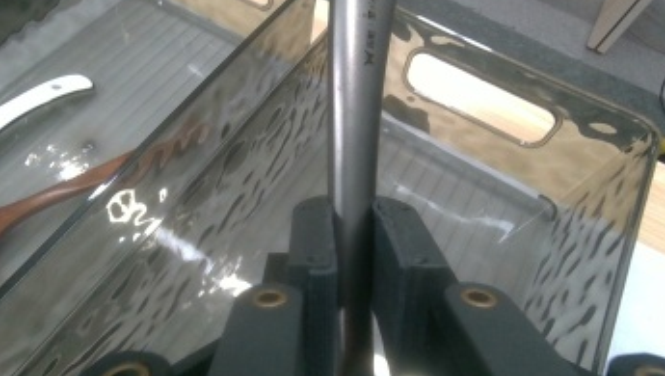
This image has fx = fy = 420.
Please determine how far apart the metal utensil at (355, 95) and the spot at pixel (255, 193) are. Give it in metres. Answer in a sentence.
In the real scene, the metal utensil at (355, 95) and the spot at pixel (255, 193) are separated by 0.150 meters, point to point.

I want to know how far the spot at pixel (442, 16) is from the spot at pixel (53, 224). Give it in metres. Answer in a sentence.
The distance separating the spot at pixel (442, 16) and the spot at pixel (53, 224) is roughly 1.470 meters.

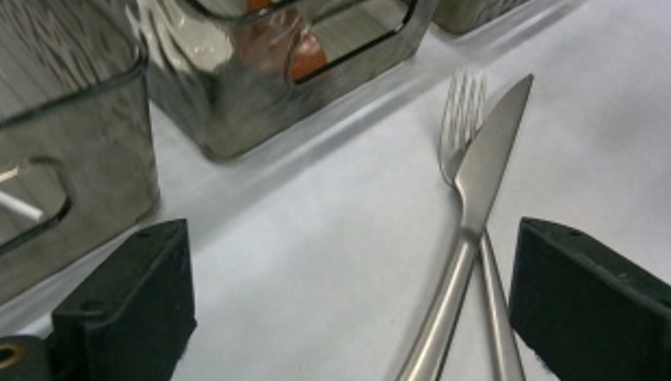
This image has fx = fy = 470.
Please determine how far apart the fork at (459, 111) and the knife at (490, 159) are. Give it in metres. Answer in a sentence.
In the real scene, the fork at (459, 111) and the knife at (490, 159) are separated by 0.041 meters, point to point.

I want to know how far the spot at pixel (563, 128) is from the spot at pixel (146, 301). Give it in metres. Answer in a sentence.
The distance separating the spot at pixel (563, 128) and the spot at pixel (146, 301) is roughly 0.269 meters.

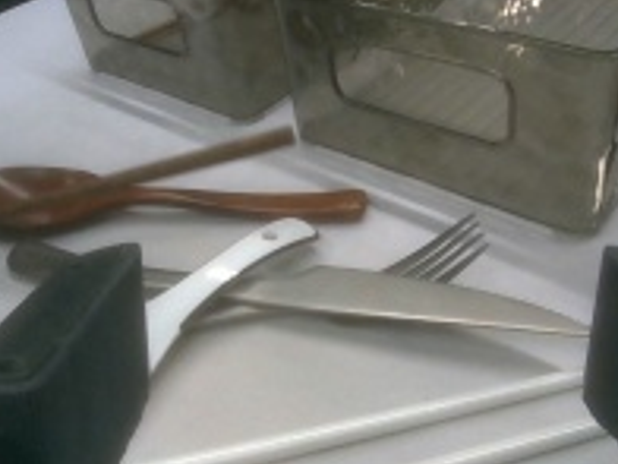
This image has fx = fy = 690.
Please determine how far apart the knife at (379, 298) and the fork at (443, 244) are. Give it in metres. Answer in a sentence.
In the real scene, the knife at (379, 298) and the fork at (443, 244) are separated by 0.041 meters, point to point.

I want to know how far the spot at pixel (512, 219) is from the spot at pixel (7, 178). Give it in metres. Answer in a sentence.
The distance separating the spot at pixel (512, 219) and the spot at pixel (7, 178) is roughly 0.221 meters.

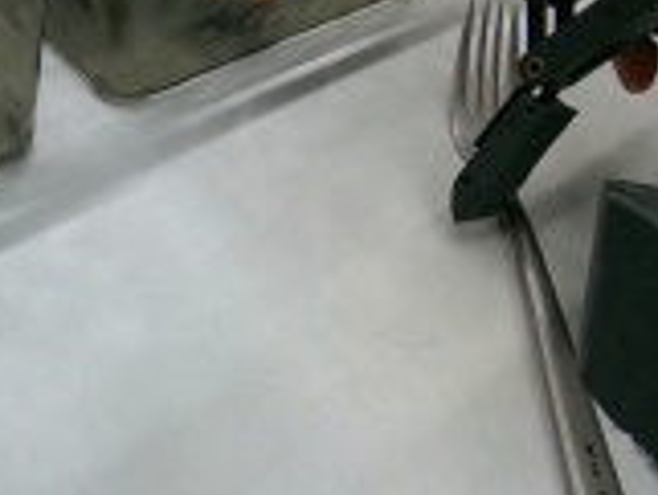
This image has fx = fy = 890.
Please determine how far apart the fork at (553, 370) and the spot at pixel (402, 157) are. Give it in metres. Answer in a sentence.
In the real scene, the fork at (553, 370) and the spot at pixel (402, 157) are separated by 0.079 meters, point to point.

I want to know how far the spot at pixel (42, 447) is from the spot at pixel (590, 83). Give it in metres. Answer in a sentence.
The distance separating the spot at pixel (42, 447) and the spot at pixel (590, 83) is roughly 0.244 meters.

